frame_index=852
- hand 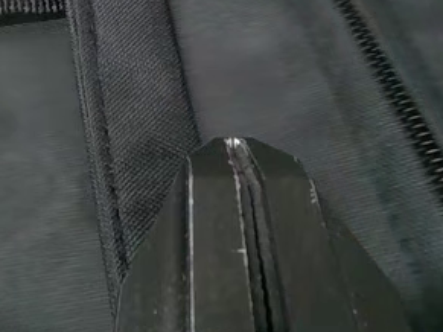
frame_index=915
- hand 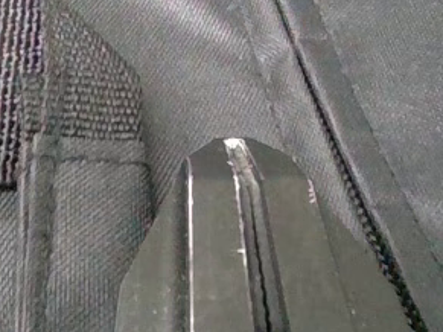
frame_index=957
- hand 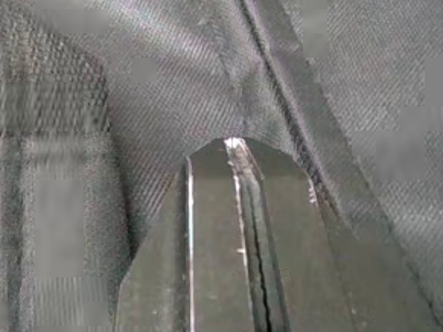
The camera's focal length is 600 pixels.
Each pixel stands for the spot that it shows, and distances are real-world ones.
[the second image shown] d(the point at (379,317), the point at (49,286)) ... 4.4 cm
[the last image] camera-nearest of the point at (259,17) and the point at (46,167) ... the point at (46,167)
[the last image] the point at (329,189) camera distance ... 9.8 cm
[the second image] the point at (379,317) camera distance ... 6.3 cm
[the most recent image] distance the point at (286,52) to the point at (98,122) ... 3.7 cm
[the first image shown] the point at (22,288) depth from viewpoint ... 9.9 cm
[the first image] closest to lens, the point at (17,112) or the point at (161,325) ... the point at (161,325)
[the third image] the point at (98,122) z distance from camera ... 10.0 cm
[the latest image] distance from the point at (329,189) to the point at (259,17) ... 3.7 cm
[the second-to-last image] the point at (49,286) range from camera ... 8.3 cm
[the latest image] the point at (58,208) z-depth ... 8.9 cm
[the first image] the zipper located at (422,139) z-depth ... 9.6 cm
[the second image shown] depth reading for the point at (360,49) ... 11.1 cm
